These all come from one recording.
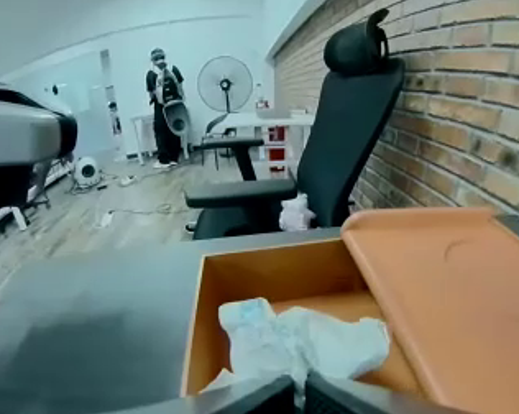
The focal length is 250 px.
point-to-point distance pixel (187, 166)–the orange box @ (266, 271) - 3.51 meters
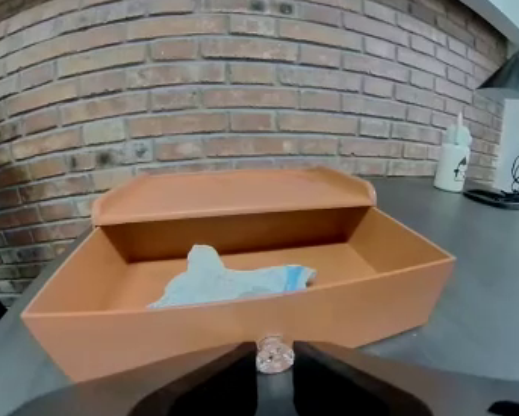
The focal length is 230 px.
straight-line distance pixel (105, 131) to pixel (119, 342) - 0.57 meters
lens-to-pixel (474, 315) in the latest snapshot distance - 0.13 meters
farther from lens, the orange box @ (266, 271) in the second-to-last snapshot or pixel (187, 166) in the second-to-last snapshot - pixel (187, 166) in the second-to-last snapshot
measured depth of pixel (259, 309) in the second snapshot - 0.11 meters
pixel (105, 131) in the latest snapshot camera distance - 0.51 meters
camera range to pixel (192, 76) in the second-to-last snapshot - 3.72 meters
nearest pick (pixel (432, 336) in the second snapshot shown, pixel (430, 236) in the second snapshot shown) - pixel (432, 336) in the second snapshot shown
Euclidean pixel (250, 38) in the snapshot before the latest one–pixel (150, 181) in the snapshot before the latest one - 2.49 meters
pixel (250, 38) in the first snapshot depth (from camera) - 3.49 meters
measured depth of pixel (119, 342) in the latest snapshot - 0.11 meters
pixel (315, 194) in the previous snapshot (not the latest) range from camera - 0.82 meters
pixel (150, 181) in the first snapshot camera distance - 3.09 meters
